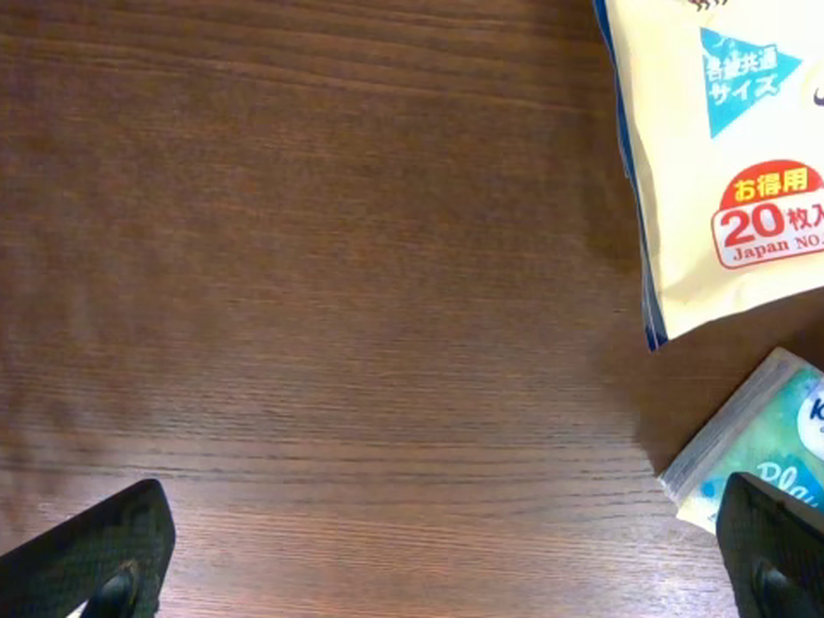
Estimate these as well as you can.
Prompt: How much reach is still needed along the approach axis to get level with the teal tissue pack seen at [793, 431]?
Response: around 9.2 centimetres

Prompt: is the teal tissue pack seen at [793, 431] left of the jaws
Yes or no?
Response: no

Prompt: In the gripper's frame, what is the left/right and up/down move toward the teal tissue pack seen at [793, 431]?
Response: right 12.6 centimetres, then down 5.7 centimetres

